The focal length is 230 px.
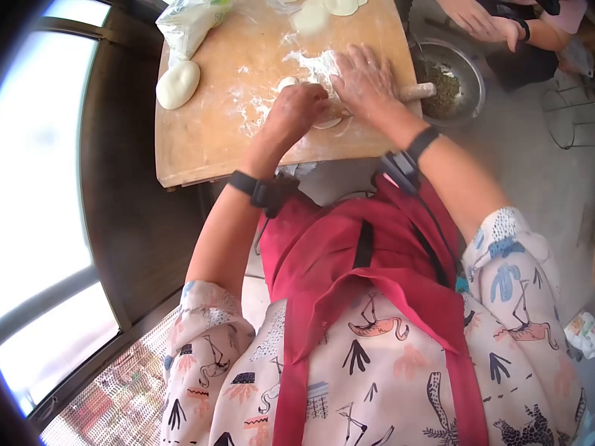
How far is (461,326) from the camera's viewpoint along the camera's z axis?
16.1cm

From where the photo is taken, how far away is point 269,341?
0.21 m

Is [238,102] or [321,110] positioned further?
[238,102]

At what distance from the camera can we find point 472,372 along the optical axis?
107mm

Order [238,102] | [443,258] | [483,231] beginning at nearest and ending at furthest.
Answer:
[483,231]
[443,258]
[238,102]

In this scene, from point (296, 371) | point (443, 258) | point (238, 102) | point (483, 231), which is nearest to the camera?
point (296, 371)

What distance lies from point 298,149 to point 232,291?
10.35 inches

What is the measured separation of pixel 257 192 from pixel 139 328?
0.68 metres

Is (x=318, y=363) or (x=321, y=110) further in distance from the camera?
(x=321, y=110)

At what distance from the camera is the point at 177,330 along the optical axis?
20.1cm

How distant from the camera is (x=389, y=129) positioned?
0.28 metres

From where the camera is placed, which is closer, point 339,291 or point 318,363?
point 318,363

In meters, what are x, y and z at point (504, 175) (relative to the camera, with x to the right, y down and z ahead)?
(1.613, -0.395, 1.216)

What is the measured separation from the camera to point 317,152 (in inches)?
15.50

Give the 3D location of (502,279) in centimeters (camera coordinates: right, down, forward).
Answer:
(18.7, 5.2, 14.2)

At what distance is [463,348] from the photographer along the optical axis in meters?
0.13

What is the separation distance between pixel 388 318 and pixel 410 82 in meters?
0.39

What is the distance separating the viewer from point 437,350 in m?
0.14

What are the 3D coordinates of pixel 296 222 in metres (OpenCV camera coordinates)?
(-0.002, 0.000, 0.497)

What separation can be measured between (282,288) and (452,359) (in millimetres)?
329

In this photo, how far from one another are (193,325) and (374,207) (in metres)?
0.40

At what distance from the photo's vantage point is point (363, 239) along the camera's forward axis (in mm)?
366

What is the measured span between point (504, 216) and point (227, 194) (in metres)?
0.32
